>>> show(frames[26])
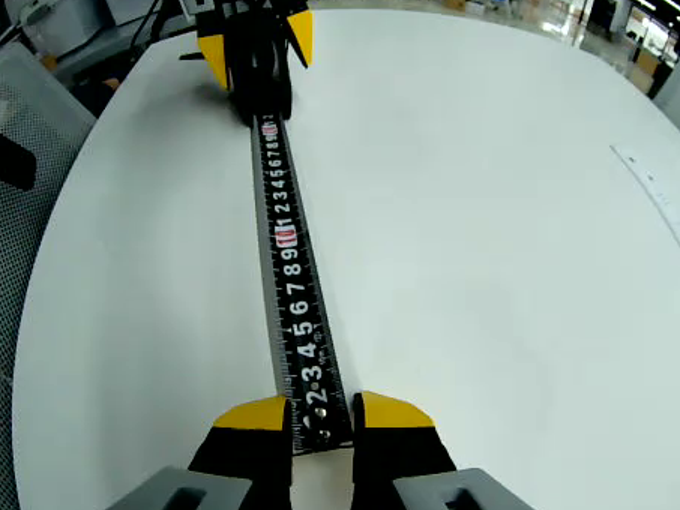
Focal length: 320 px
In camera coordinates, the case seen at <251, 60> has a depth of 20.5 cm.
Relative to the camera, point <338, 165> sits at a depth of 20.6 cm.
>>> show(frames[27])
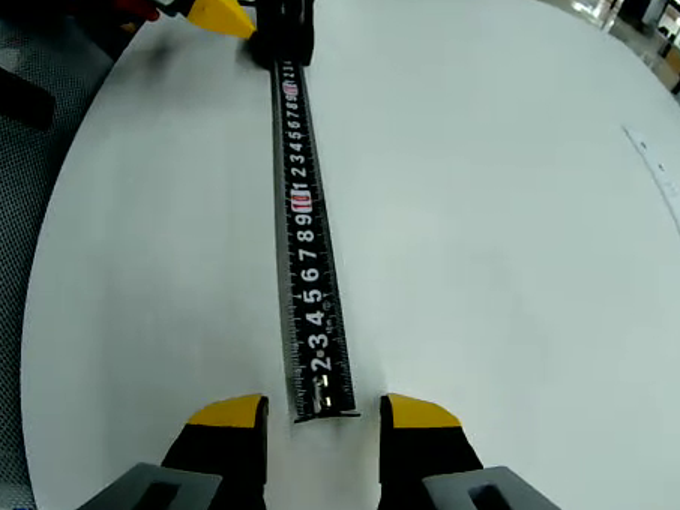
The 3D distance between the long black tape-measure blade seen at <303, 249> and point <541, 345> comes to 13.9 cm.
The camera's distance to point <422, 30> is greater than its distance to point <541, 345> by 12.0 cm.
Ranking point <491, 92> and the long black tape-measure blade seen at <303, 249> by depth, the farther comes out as point <491, 92>.
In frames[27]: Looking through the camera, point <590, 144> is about 21.9 cm away.
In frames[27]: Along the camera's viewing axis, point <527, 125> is 21.6 cm out.
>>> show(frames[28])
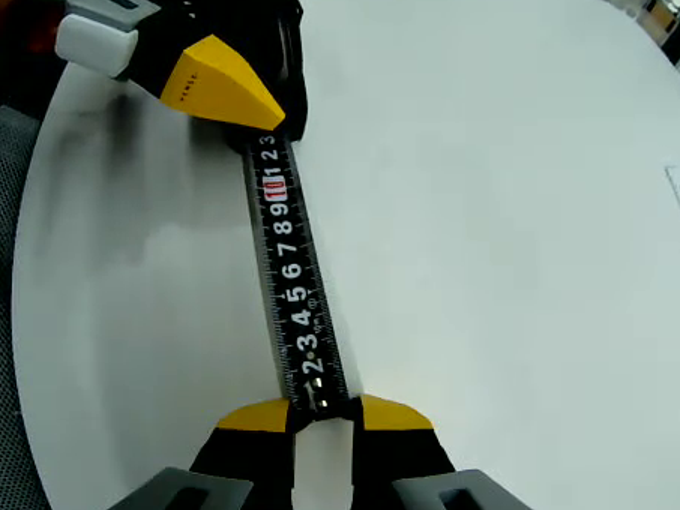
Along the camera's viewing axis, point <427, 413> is 13.0 cm out.
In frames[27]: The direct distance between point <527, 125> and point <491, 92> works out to 4.3 cm.
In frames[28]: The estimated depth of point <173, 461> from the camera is 11.5 cm.
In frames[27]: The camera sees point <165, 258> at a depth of 15.4 cm.
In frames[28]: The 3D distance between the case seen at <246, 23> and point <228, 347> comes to 14.2 cm.
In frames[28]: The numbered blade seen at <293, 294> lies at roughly 11.9 cm from the camera.
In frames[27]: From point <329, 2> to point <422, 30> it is 11.7 cm.
